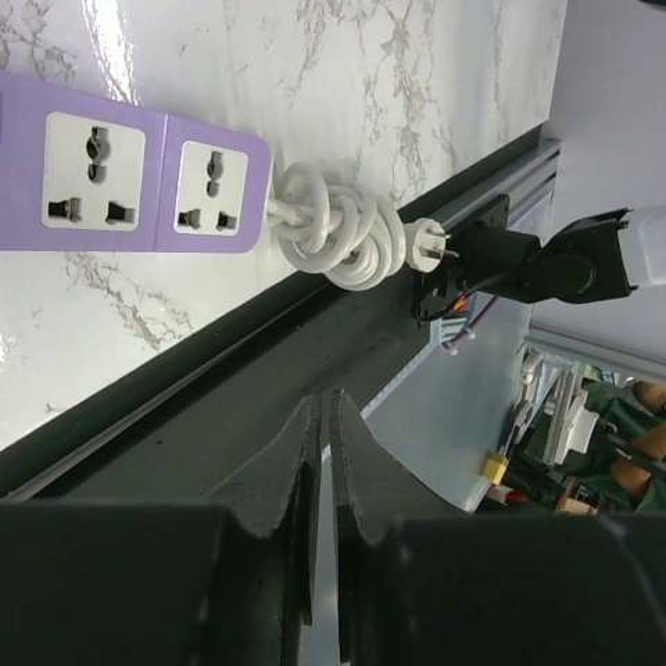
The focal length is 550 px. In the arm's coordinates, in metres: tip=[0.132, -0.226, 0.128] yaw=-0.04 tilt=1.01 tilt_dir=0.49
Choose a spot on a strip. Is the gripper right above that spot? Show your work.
Strip: at (58, 167)
Where the gripper would land: (75, 306)
Offset right in the picture ≈ -0.014 m
Offset up in the picture ≈ 0.058 m
Picture right, in the arm's axes = (cos(yaw), sin(yaw)) = (cos(-0.04), sin(-0.04)) = (0.999, -0.040)
Picture up, in the arm's axes = (-sin(yaw), cos(yaw)) = (0.040, 0.999)
Move = offset right × picture right + offset up × picture up = -0.014 × (0.999, -0.040) + 0.058 × (0.040, 0.999) = (-0.012, 0.059) m
New position = tip + move = (0.132, -0.226) + (-0.012, 0.059) = (0.120, -0.167) m
Distance to move = √((-0.012)² + 0.059²) = 0.060 m
Lined up (within 0.02 m)? 0.060 ≥ 0.02, so no
